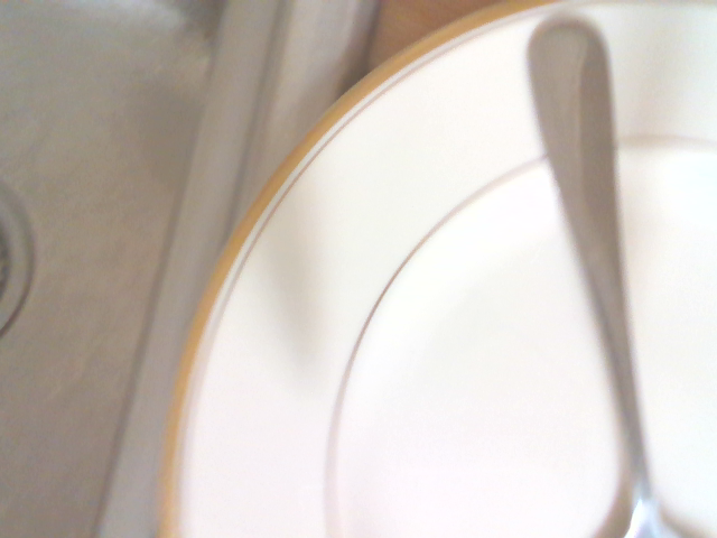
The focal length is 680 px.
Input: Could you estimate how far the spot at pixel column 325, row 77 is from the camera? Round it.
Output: 18 centimeters
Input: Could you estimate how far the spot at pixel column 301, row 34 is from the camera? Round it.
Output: 18 centimeters
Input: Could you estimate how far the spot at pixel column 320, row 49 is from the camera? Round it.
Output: 18 centimeters
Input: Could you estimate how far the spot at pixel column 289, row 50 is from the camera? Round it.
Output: 18 centimeters
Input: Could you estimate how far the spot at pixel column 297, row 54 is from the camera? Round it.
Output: 18 centimeters
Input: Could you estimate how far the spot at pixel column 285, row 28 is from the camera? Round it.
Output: 18 centimeters
